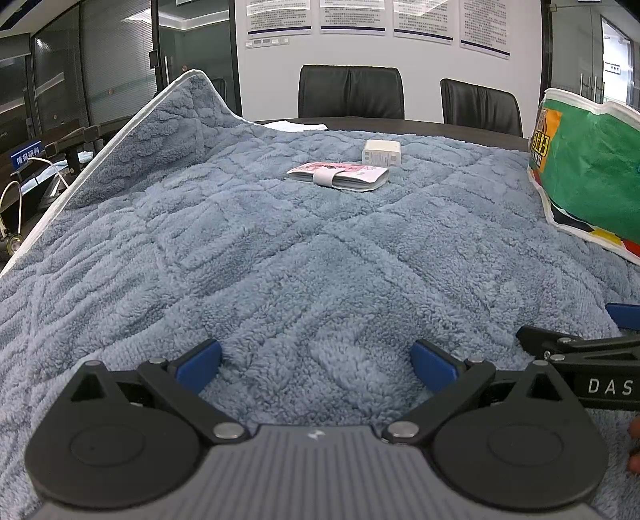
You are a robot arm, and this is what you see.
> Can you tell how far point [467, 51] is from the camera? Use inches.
78.7
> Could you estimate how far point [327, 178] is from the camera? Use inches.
11.1
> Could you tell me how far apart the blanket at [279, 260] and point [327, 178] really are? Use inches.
5.2
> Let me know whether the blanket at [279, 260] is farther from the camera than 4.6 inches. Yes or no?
yes
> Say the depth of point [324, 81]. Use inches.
43.0
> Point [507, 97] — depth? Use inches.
44.4
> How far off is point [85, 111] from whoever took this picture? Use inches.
91.6
